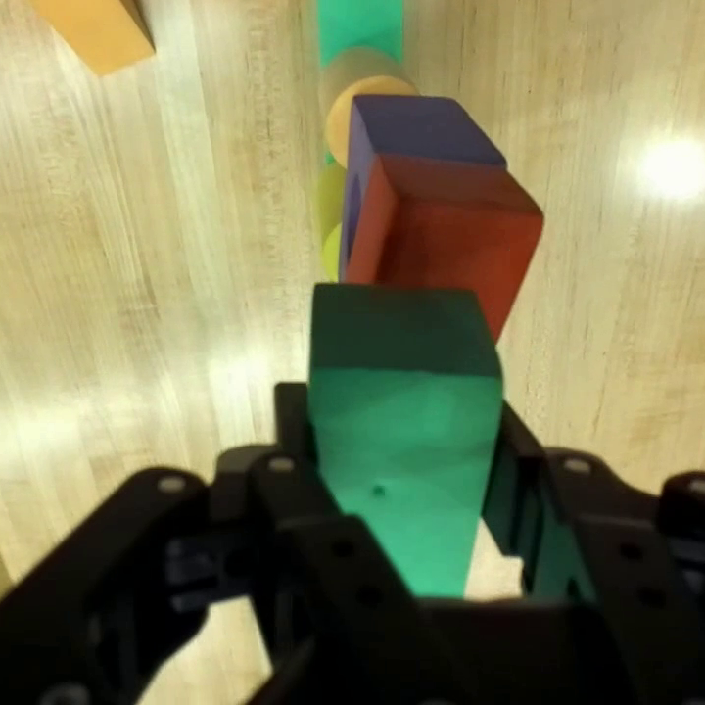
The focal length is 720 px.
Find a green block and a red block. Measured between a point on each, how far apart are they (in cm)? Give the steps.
Green block: at (404, 378), depth ≈ 13.9 cm
Red block: at (448, 233), depth ≈ 16.8 cm
Gap in the image plane ≈ 3.7 cm
Depth gap = 16.8 - 13.9 = 2.9 cm
Straight-line distance = sqrt(gap in the image plane^2 + depth gap^2) = sqrt(3.7^2 + 2.9^2) = 4.7 cm
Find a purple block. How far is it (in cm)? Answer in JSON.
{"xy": [413, 125], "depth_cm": 22.5}
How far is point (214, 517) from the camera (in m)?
0.118
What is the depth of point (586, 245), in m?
0.454
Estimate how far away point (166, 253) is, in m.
0.463
